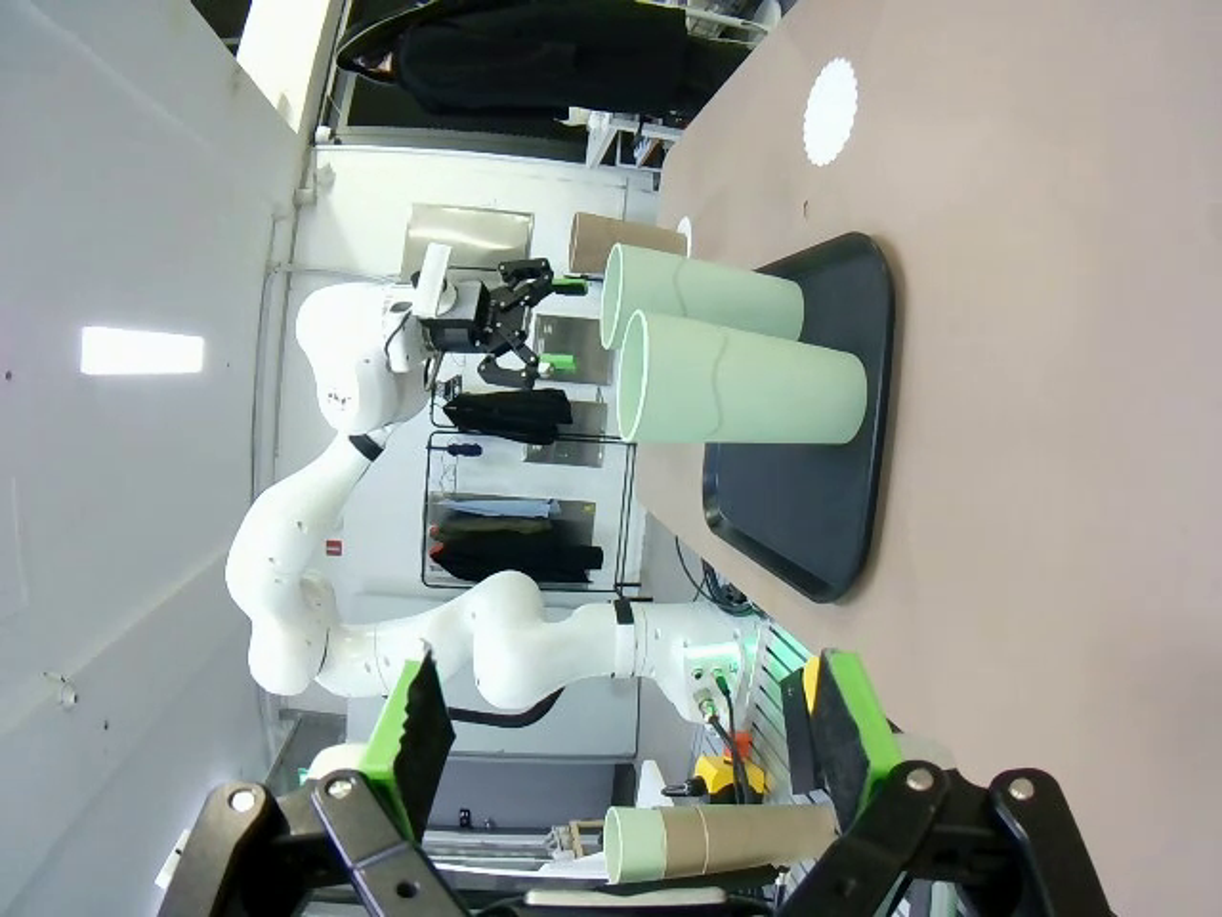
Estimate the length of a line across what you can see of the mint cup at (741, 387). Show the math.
Real size ≈ 7.2 cm
Endpoints: (741, 441), (742, 330)
Size in the image = √((742 − 741)² + (441 − 330)²) = 111 px
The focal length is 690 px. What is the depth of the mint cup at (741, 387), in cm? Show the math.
Depth = focal length × real size / size in the image = 690 × 7.2 / 111 = 44.8 cm
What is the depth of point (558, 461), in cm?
430.1
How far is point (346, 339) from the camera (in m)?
0.70
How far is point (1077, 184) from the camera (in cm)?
25.2
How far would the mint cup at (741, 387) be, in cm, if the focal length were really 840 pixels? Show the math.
Depth = focal length × real size / size in the image = 840 × 7.2 / 111 = 54.5 cm
